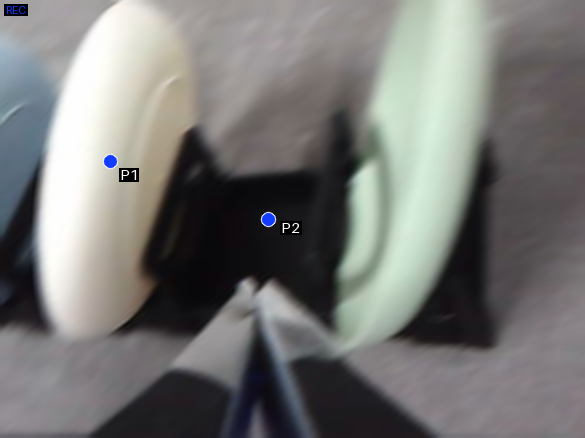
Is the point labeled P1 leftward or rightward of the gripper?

Left, that's it.

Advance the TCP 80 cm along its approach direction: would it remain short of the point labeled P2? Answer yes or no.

No

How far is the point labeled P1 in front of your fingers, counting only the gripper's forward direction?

19.9 cm in the pointing direction.

